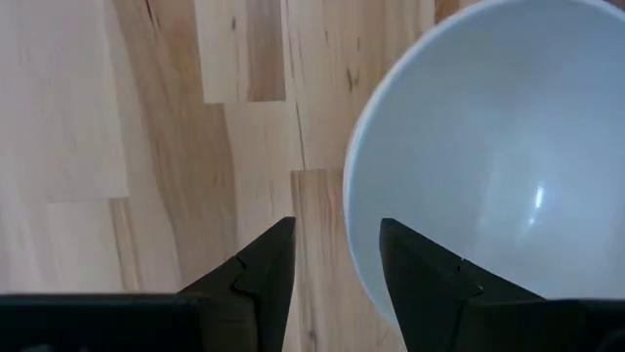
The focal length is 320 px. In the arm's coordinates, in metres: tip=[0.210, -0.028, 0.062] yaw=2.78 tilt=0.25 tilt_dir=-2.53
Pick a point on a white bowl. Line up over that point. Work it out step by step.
White bowl: at (486, 152)
Going straight down, the gripper lands at: (312, 191)
Gap right in the picture ≈ 0.105 m
Gap up in the picture ≈ 0.024 m
Picture right, in the arm's axes = (cos(yaw), sin(yaw)) = (cos(2.78), sin(2.78)) = (-0.935, 0.354)
Picture up, in the arm's axes = (-sin(yaw), cos(yaw)) = (-0.354, -0.935)
Move = gap right × picture right + gap up × picture up = 0.105 × (-0.935, 0.354) + 0.024 × (-0.354, -0.935) = (-0.107, 0.015) m
Target = tip + move = (0.210, -0.028) + (-0.107, 0.015) = (0.103, -0.013) m
Length of the move = √((-0.107)² + 0.015²) = 0.108 m
Lined up before moving (within 0.02 m)? 0.108 ≥ 0.02, so no
